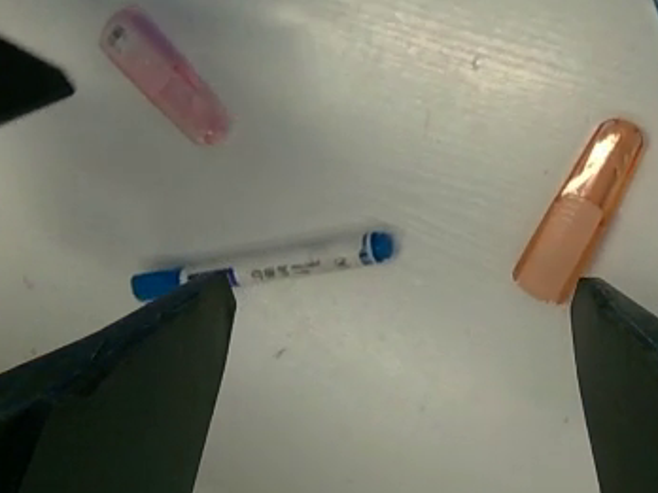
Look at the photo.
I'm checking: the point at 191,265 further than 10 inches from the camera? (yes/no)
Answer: yes
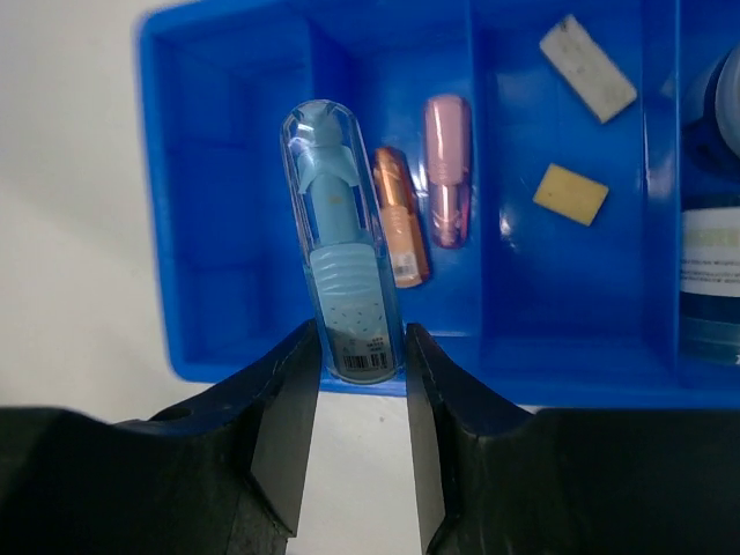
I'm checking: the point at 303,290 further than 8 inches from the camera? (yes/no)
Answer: yes
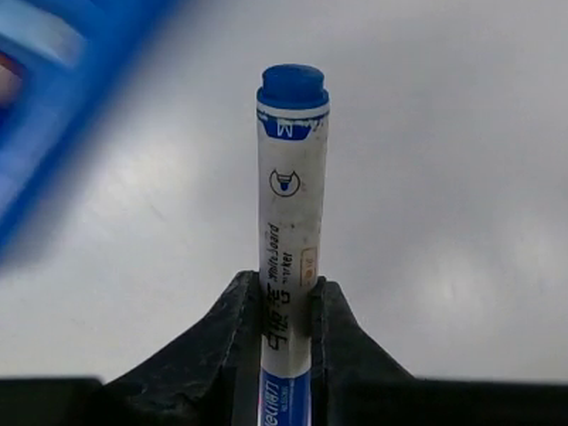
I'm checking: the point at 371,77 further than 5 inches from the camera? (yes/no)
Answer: yes
